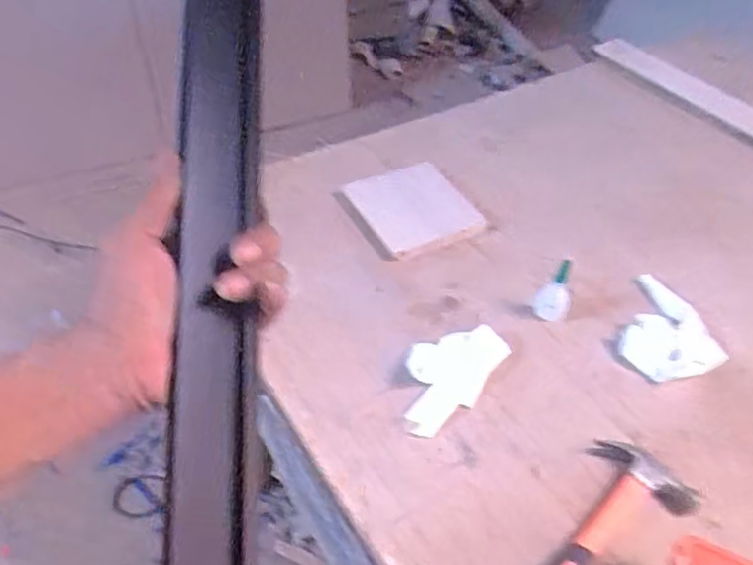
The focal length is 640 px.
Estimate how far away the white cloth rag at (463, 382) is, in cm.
71.4
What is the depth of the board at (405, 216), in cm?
90.0
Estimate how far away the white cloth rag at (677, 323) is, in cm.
77.2
